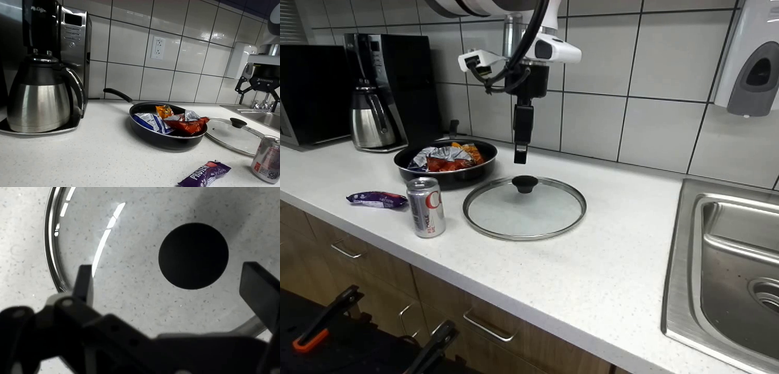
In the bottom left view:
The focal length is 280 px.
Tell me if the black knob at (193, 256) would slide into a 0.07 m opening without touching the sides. yes
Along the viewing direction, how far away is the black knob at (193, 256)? 23 cm
